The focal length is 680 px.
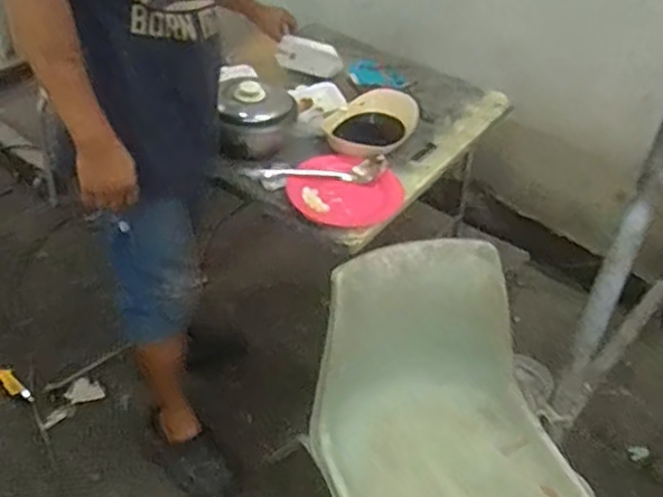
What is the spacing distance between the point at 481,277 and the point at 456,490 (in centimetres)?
41.2

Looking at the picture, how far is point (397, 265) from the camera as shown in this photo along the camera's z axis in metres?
1.30

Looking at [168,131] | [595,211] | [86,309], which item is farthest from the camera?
[595,211]

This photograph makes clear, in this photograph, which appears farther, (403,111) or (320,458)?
(403,111)

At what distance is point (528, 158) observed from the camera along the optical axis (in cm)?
230.7

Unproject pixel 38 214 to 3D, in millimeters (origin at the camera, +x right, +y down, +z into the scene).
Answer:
(-953, -111, 2228)

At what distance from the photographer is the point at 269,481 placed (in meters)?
1.57

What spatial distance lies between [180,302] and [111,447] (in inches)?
21.34

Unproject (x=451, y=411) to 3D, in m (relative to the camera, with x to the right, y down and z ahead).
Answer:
(0.250, 0.338, 1.420)

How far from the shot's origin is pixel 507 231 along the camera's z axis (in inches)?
97.78

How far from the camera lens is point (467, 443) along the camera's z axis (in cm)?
136.8

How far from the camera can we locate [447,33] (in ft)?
7.87

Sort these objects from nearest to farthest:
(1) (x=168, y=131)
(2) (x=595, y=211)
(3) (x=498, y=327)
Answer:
(1) (x=168, y=131) < (3) (x=498, y=327) < (2) (x=595, y=211)

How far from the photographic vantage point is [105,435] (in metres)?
1.69

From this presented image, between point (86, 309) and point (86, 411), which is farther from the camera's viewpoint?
point (86, 309)

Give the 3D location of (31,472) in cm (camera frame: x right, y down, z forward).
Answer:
(-71.1, 53.3, 162.4)

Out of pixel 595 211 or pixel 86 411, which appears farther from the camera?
pixel 595 211

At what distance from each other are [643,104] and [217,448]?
1.57 m

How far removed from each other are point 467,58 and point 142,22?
1.53 meters

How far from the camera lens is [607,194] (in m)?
2.24

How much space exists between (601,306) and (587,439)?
588mm

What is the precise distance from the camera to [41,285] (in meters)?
2.01

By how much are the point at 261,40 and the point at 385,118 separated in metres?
0.38
